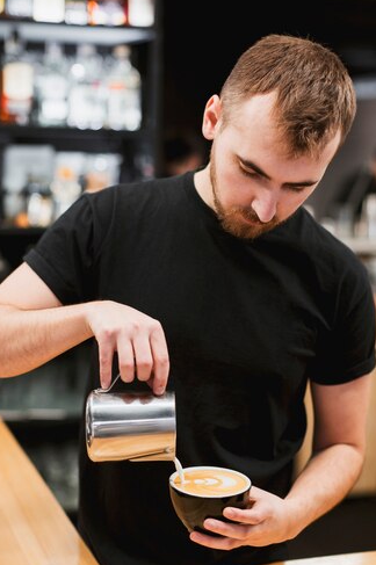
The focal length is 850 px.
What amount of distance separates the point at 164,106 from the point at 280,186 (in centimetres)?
636

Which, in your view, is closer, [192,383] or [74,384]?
[192,383]

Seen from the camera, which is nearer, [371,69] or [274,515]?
[274,515]

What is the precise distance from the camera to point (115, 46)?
12.2ft

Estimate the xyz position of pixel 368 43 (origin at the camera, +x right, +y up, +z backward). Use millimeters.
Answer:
(1686, 2234, -7964)

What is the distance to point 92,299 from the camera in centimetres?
162

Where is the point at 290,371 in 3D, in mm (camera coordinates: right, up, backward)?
(186, -162, -1536)

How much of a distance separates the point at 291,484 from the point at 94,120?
2207 mm

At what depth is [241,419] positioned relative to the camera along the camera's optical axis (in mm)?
1525

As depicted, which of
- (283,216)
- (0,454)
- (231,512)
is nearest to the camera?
(231,512)

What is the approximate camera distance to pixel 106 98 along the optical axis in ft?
11.6

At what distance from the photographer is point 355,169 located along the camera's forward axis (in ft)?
30.9

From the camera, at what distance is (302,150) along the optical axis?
4.29 feet

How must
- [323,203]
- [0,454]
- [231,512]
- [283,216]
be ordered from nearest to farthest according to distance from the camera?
[231,512]
[283,216]
[0,454]
[323,203]

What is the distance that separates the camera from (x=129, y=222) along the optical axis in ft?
5.11

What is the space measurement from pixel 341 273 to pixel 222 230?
23 cm

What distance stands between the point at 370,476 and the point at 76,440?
148 cm

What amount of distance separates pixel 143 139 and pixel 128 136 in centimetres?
9

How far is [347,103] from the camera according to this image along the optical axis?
1.35m

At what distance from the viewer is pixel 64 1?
344 cm

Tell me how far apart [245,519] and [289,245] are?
56 cm

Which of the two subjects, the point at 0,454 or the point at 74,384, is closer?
the point at 0,454

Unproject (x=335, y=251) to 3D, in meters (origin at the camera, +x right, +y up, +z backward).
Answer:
(0.27, 0.06, -1.57)
